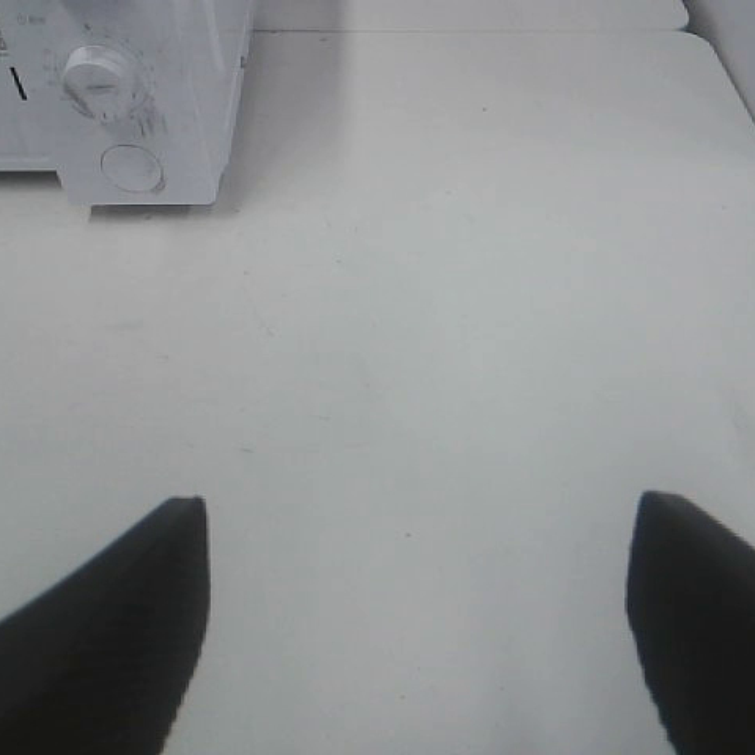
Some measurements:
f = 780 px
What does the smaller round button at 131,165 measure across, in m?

About 0.036 m across.

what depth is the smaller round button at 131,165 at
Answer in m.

It's 0.481 m away.

